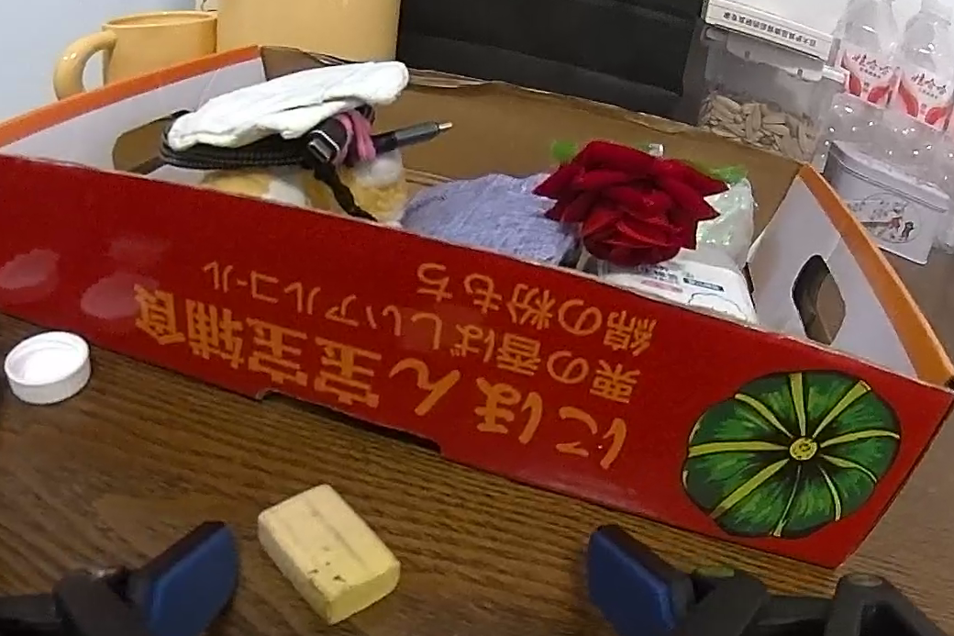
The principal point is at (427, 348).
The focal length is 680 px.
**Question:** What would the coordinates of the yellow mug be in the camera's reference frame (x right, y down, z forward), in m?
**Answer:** (-0.205, -0.235, 0.438)

